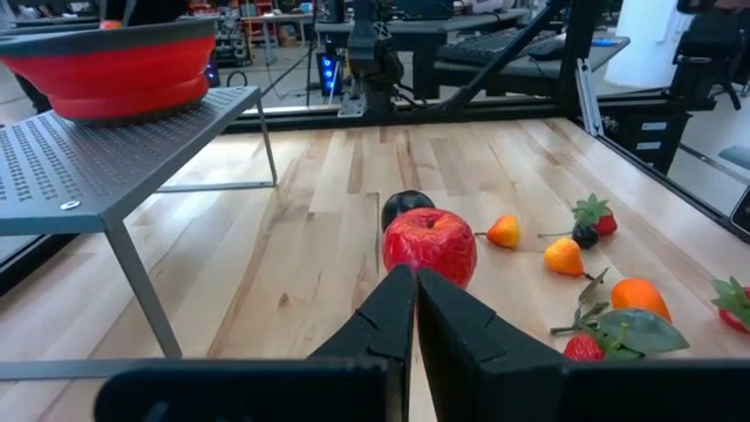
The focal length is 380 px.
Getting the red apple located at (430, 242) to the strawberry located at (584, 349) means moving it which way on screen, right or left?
Right.
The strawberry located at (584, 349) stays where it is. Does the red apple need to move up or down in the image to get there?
Down.
